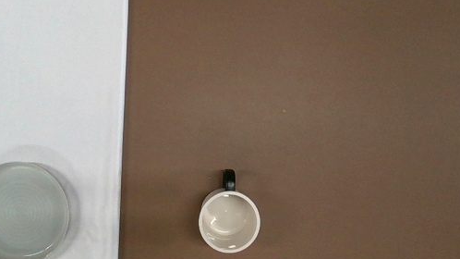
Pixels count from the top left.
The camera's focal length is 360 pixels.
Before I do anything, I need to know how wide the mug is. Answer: 9.9cm.
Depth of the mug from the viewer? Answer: 62.5cm.
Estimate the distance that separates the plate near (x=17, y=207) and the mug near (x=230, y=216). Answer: 37.8cm.
